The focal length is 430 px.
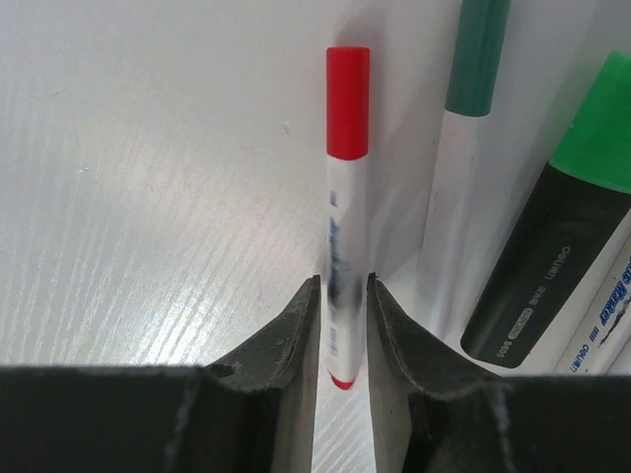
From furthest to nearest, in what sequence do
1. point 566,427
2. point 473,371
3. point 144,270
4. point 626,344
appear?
point 144,270, point 626,344, point 473,371, point 566,427

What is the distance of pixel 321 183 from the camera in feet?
0.461

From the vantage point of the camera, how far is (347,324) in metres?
0.153

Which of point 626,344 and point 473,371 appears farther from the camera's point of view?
point 626,344

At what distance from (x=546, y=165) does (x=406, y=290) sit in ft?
0.207

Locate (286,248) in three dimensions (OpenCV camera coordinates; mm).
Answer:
(-10, 4, 154)

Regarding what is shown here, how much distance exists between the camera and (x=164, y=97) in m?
0.136

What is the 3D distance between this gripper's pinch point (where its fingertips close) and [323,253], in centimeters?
1.3

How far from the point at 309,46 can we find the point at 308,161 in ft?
0.112

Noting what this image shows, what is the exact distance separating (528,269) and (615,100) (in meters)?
0.054

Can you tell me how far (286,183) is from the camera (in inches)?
5.61

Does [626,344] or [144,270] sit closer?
[626,344]

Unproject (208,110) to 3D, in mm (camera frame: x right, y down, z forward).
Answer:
(-33, -39, 136)

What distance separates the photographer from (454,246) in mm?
137

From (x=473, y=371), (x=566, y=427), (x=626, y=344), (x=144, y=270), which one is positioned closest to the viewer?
(x=566, y=427)

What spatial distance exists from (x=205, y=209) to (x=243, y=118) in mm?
36

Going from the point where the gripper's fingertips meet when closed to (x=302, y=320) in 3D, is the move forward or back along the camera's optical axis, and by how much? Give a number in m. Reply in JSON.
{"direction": "back", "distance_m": 0.047}

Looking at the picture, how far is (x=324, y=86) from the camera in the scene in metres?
0.126

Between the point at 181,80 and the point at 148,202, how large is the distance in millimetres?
45

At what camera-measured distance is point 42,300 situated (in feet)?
0.601

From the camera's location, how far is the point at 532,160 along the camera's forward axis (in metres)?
0.126

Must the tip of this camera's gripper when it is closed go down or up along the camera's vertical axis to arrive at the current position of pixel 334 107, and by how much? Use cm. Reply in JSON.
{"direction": "up", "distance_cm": 5.3}

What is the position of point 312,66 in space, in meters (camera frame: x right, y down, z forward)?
(-0.001, -0.050, 0.125)

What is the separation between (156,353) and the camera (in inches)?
7.37

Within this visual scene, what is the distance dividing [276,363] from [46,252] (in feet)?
0.443

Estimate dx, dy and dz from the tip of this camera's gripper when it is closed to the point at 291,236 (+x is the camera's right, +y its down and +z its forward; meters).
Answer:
(-0.018, -0.017, 0.002)

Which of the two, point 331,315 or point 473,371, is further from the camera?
point 331,315
